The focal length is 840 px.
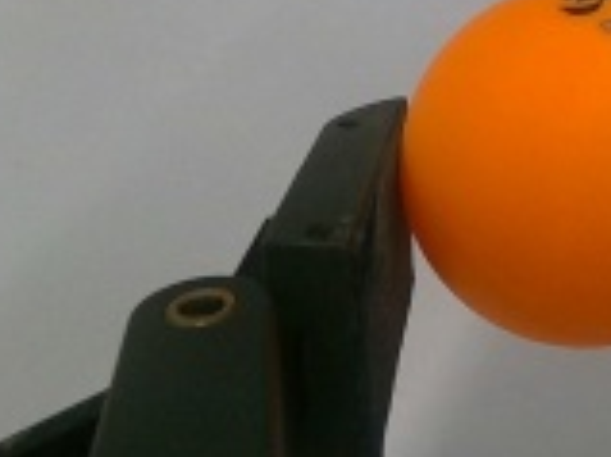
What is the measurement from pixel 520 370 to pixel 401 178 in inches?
3.77

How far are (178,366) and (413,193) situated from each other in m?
0.034

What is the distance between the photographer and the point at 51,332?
0.183 metres

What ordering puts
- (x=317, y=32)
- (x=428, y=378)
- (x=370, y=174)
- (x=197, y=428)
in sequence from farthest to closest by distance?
(x=317, y=32) → (x=428, y=378) → (x=370, y=174) → (x=197, y=428)

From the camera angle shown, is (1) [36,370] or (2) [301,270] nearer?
(2) [301,270]

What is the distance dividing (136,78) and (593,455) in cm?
13.3

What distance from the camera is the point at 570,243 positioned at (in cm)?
7.8

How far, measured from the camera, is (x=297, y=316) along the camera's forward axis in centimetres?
7.8

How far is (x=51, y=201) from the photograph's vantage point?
194mm

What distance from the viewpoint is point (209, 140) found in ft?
0.652

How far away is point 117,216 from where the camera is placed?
19.2 cm

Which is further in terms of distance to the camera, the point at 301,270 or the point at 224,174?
the point at 224,174

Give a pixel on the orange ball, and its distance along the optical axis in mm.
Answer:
(586, 163), 76 mm

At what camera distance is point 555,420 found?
172mm

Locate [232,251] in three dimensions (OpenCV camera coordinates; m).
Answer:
(-0.015, 0.005, 0.188)

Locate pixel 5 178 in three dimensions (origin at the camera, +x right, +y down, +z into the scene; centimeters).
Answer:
(-6.2, -1.1, 19.6)

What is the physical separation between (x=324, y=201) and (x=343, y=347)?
1.4cm

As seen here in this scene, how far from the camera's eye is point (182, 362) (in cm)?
7.0
